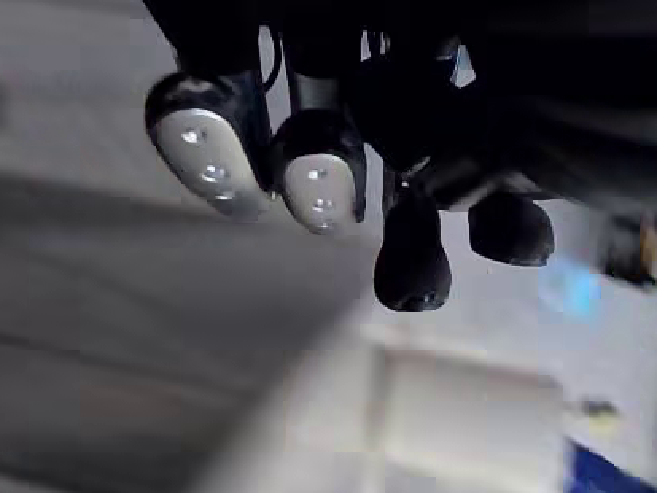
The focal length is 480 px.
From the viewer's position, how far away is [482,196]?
0.278ft

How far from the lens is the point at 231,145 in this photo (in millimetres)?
96

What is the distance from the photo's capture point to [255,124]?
0.099 metres

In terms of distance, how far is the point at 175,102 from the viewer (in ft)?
0.293

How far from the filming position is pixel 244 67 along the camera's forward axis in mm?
90

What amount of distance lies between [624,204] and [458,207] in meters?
0.032

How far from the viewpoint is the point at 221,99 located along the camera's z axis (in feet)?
0.293

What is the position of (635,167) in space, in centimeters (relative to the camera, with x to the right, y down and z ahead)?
(3.7, -1.0, 5.4)

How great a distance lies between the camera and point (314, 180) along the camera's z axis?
0.326 ft

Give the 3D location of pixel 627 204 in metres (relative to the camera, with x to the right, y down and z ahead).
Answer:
(0.041, -0.006, 0.060)

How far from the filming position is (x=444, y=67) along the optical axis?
85 millimetres

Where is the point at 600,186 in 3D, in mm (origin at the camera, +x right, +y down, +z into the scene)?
(36, -8, 60)

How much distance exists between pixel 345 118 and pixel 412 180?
0.018 metres

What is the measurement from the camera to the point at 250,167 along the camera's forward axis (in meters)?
0.103

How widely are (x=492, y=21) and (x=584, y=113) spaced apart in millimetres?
15
